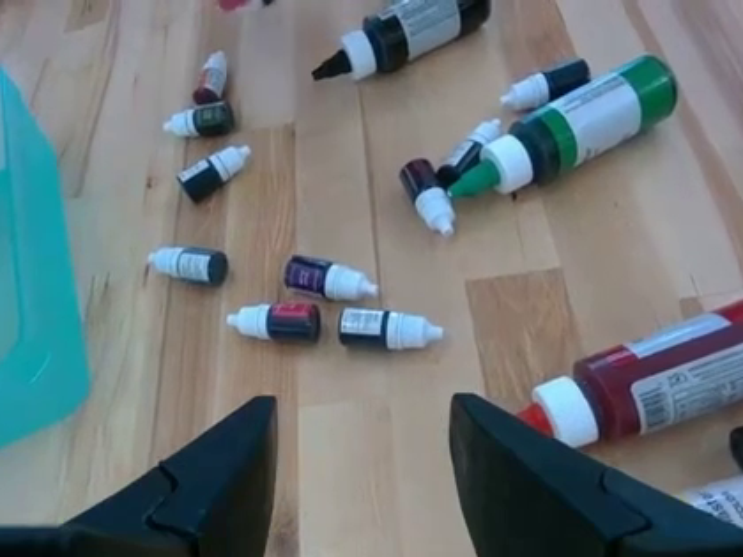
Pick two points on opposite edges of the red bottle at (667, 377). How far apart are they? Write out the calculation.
Physical size: about 3.3 cm
Endpoints: (652, 337), (683, 420)
Size in pixels = sqrt((683 - 652)^2 + (420 - 337)^2) = 89 px
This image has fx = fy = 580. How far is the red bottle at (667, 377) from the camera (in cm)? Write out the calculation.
Depth = focal length * physical size / size in pixels = 580 * 3.3 / 89 = 21.5 cm
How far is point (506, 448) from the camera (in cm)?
8.1
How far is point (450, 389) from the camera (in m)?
0.263
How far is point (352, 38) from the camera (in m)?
0.359
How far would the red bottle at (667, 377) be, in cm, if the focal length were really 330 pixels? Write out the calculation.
Depth = focal length * physical size / size in pixels = 330 * 3.3 / 89 = 12.2 cm
